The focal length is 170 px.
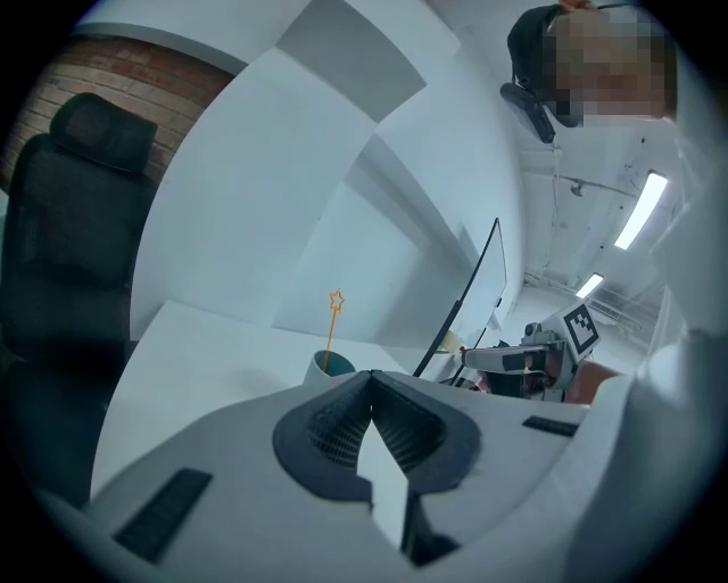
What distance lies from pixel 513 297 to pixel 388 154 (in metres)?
3.998

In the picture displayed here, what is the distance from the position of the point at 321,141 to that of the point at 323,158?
48 millimetres

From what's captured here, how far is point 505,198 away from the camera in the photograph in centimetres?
127.1

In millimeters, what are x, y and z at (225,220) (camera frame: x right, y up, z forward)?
(-325, 162, 316)

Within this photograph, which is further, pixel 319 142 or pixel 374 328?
pixel 374 328

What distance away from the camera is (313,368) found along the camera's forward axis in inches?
9.45

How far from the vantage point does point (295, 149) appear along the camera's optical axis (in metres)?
0.339

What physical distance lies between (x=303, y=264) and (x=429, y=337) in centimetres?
131.2

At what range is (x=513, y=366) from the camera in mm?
160

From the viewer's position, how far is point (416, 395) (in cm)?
7.6

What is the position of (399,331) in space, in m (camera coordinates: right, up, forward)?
(0.237, -0.294, 1.179)

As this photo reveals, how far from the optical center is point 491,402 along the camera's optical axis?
6.0 cm

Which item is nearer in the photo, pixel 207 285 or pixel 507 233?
pixel 207 285

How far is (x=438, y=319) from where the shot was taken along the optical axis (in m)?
1.475

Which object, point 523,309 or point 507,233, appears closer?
point 507,233

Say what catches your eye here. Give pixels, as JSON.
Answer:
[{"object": "black office chair", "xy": [69, 229]}]

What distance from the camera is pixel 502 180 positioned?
1.129 meters

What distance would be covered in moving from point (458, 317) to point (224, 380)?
1.028m
